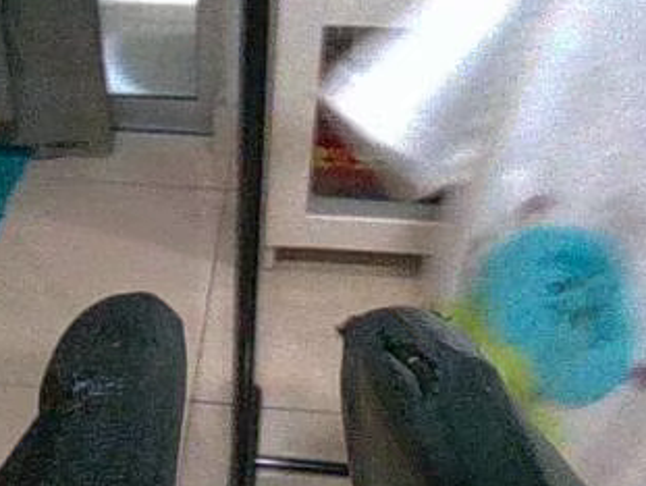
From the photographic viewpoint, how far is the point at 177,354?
91 mm

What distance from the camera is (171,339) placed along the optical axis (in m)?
0.092

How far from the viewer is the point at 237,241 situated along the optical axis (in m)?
0.766

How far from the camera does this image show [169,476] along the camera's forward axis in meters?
0.072

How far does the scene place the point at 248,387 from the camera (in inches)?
34.14

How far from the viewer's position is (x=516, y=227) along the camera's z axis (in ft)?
1.311

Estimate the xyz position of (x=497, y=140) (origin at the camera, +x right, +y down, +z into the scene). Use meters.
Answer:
(0.076, -0.045, 0.388)

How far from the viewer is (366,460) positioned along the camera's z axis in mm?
86

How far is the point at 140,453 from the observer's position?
0.067 metres

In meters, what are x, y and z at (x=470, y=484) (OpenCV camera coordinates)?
(0.011, 0.019, 0.066)

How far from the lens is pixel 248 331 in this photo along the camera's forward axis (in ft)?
2.697

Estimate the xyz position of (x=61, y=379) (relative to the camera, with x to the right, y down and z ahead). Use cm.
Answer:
(-2.4, 1.3, 7.6)
